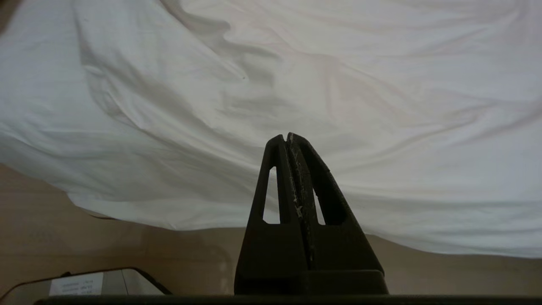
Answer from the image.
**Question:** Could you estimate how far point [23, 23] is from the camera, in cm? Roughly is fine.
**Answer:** 48

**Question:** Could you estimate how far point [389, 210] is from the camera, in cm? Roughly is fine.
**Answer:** 40

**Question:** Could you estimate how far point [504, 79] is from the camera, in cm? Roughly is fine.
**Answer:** 49

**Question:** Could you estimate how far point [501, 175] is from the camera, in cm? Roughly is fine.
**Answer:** 41

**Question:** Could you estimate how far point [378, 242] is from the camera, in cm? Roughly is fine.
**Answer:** 95

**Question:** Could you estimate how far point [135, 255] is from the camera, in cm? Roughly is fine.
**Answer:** 84

